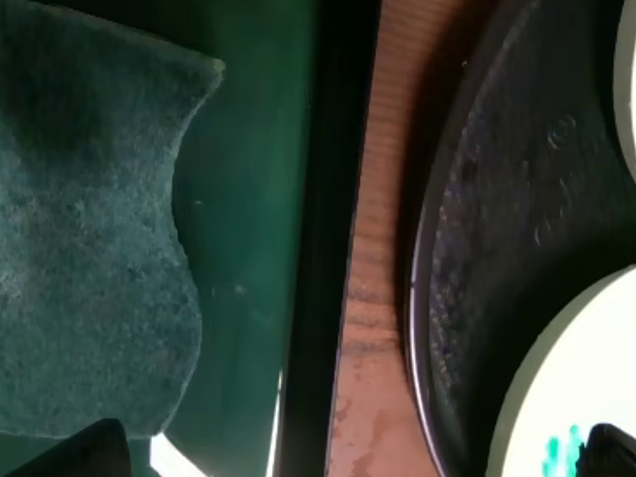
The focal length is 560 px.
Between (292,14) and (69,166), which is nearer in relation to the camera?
(69,166)

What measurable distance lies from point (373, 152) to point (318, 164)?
2.5 cm

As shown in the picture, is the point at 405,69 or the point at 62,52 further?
the point at 405,69

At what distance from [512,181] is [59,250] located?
0.160 m

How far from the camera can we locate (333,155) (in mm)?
181

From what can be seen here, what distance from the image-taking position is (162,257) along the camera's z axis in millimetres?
168

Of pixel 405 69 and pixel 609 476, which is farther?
pixel 405 69

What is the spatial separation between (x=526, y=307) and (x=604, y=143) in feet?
0.246

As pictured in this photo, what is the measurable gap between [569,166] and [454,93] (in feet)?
0.205

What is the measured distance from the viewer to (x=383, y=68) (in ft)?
0.643

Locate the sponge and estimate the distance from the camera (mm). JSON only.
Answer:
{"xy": [59, 217], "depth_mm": 151}

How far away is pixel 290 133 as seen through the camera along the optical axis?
7.35 inches

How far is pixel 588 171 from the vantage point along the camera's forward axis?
225mm

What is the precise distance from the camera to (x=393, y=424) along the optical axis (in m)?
0.227

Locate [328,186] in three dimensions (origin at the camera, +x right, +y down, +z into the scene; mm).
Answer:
(4, -17, 183)

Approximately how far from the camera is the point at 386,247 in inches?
8.26

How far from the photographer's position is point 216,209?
0.185 metres

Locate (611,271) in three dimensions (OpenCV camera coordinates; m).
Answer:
(0.130, 0.014, 0.238)
